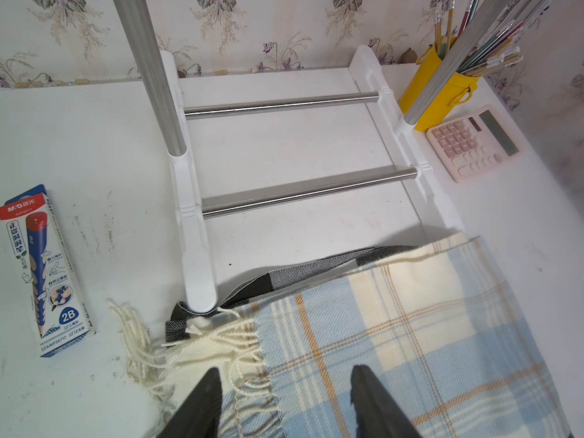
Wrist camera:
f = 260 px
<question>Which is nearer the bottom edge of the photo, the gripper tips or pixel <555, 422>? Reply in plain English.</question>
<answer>Pixel <555, 422> is closer to the bottom edge than the gripper tips.</answer>
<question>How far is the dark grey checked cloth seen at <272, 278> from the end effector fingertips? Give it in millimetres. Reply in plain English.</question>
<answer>From the end effector fingertips to the dark grey checked cloth seen at <272, 278> it is 250 mm.</answer>
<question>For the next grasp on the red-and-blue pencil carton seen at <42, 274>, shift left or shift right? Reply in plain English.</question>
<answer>From the hand's current position, the red-and-blue pencil carton seen at <42, 274> is to the left.</answer>
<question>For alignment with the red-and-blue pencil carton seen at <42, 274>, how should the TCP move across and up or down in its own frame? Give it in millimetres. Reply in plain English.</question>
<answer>The in-plane displacement from the gripper axis to the red-and-blue pencil carton seen at <42, 274> amounts to 279 mm left and 87 mm down.</answer>
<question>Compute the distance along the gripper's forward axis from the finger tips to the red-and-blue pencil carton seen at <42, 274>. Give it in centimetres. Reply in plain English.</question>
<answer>Along the gripper's pointing direction, the red-and-blue pencil carton seen at <42, 274> lies ahead of the fingertips by 17.9 cm.</answer>
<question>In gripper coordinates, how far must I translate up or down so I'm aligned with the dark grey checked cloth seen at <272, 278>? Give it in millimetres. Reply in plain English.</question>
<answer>For the arm to point straight at the dark grey checked cloth seen at <272, 278>, its up/down shift in the gripper's own frame is 121 mm down.</answer>
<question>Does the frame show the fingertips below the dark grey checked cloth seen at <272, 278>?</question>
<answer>Yes.</answer>
